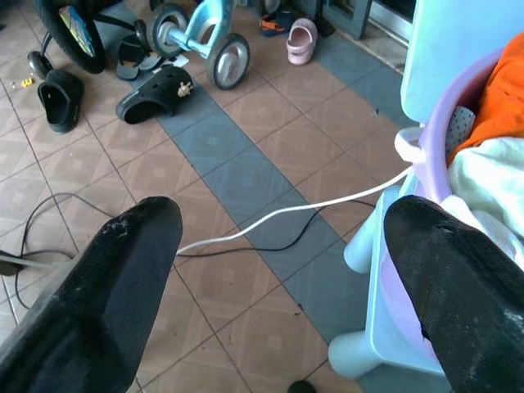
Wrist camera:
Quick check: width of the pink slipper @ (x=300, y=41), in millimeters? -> roughly 98 mm
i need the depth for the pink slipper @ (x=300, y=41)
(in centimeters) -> Approximately 115 cm.
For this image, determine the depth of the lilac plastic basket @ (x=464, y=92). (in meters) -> Roughly 0.28 m from the viewpoint.
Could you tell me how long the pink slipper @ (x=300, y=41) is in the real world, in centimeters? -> My estimate is 16 cm.
